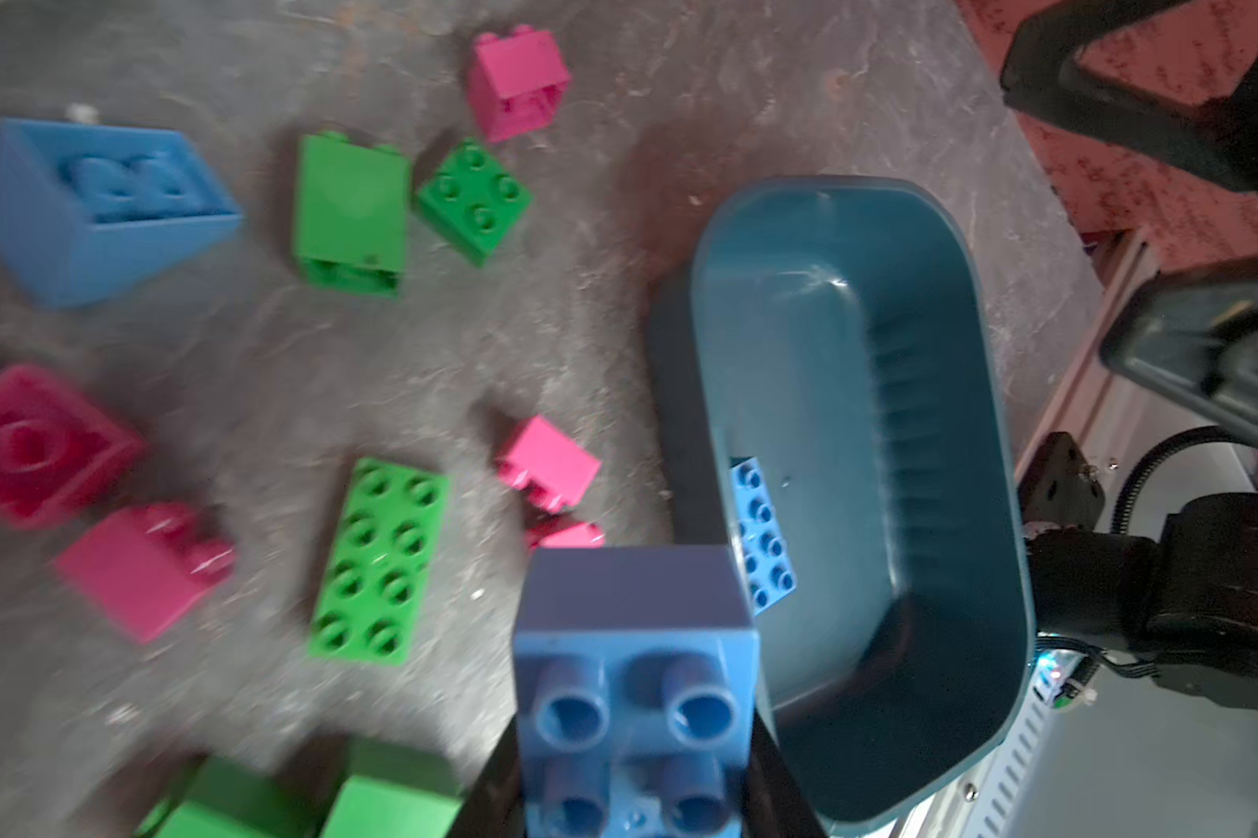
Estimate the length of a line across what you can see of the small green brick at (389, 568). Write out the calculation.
True span ≈ 3.3 cm
Edges: (331, 553), (427, 578)
Span in pixels = √((427 − 331)² + (578 − 553)²) = 99 px
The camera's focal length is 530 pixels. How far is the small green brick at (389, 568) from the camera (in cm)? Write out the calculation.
Depth = focal length × true span ÷ span in pixels = 530 × 3.3 ÷ 99 = 17.7 cm
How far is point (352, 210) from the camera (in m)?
0.178
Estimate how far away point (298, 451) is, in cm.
19.4
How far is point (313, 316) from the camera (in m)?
0.198
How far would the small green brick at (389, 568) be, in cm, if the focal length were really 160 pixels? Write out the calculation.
Depth = focal length × true span ÷ span in pixels = 160 × 3.3 ÷ 99 = 5.3 cm
